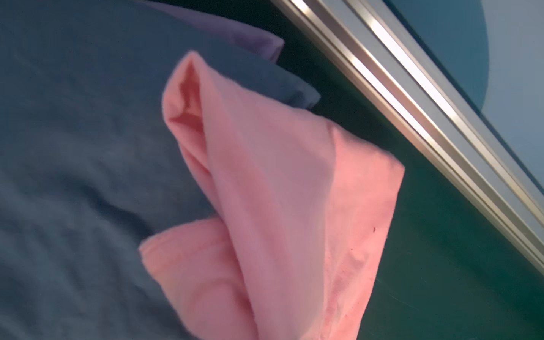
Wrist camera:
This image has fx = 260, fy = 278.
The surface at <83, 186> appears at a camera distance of 0.133m.
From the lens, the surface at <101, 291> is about 0.135m away.
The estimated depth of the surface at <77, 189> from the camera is 0.131m.
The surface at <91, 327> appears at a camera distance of 0.136m.
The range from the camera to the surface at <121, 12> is 0.144m.
